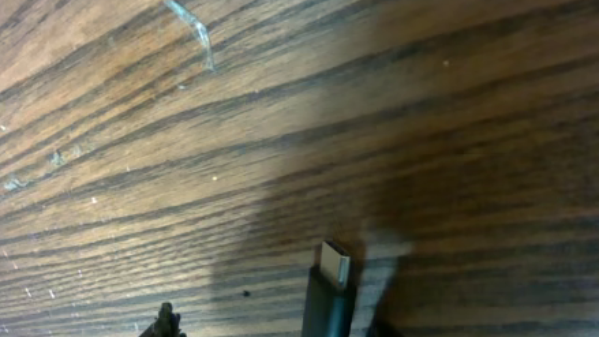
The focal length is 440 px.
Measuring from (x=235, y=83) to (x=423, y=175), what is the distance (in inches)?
1.59

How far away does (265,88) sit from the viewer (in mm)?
86

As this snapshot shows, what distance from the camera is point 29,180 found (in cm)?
12.5

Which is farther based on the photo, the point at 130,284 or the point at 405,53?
the point at 130,284

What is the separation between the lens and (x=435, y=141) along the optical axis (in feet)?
0.254

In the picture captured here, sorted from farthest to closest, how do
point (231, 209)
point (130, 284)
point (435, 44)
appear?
point (130, 284)
point (231, 209)
point (435, 44)

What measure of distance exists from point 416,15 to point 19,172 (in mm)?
116

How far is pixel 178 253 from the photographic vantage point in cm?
11.2

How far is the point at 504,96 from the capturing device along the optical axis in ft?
0.233

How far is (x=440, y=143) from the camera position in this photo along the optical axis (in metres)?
0.077

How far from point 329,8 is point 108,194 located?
0.075m

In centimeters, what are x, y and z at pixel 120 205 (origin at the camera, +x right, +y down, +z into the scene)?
(-4.7, 1.0, 11.4)

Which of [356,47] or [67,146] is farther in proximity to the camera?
[67,146]

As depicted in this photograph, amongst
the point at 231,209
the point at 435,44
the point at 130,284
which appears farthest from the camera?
the point at 130,284

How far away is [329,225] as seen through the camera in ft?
0.301

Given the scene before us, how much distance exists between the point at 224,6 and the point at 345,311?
2.61 inches

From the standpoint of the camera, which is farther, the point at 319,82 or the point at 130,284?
the point at 130,284

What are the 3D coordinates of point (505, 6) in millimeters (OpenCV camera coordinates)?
(31, -24, 67)

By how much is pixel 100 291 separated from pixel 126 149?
0.169ft

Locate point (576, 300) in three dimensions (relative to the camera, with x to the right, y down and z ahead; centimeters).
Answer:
(4.8, 2.3, 7.8)

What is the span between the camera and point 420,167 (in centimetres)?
8.0

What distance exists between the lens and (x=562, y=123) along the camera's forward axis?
6.9 centimetres

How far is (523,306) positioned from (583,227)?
0.019m
